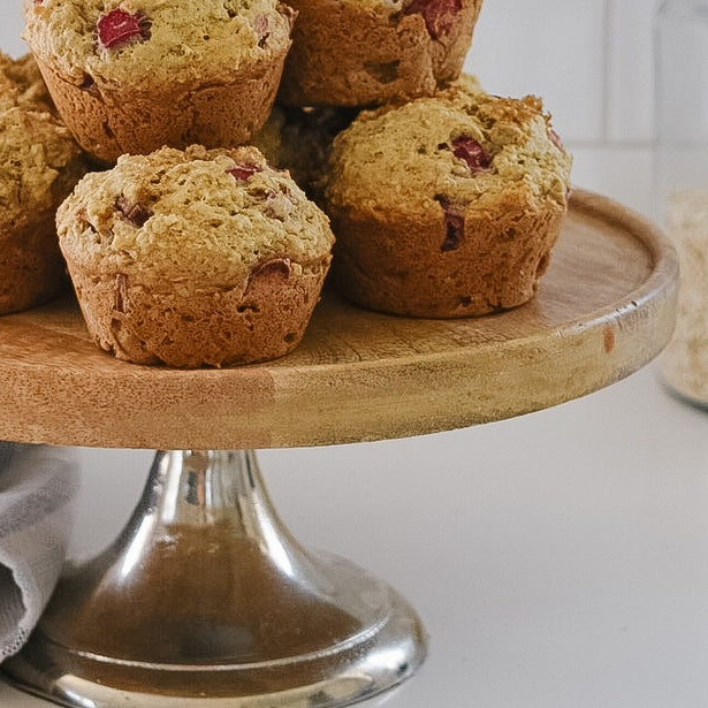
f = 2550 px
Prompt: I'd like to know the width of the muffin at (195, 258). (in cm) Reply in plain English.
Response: 7.4 centimetres

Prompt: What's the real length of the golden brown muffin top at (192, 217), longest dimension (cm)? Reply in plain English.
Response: Somewhere around 7.4 centimetres.

